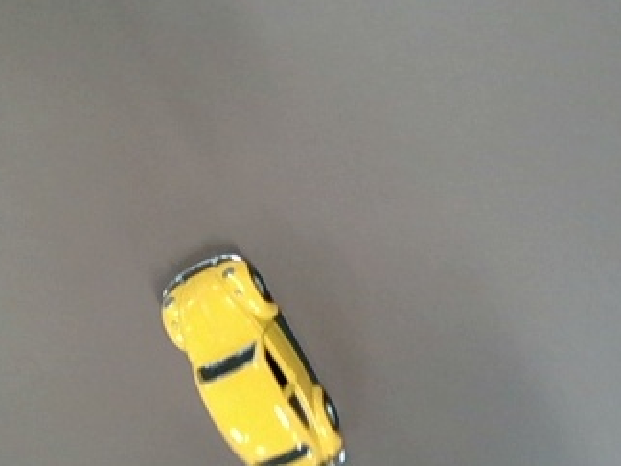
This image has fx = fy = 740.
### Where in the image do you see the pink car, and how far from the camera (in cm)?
I can't answer that: there isn't a pink car in the photo.

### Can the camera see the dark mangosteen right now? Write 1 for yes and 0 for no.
0

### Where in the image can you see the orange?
I don't see an orange.

### Give me the depth of the spot at pixel 158,209.
32.9 cm

### Can you tell if the car is more than 50 cm away from the camera? Write 1 for yes and 0 for no.
0

